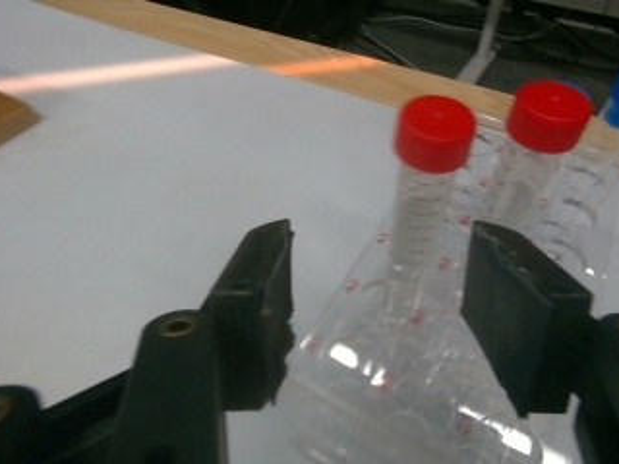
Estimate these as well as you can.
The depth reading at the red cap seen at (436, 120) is 10.8 cm.
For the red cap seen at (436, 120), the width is 1.9 cm.
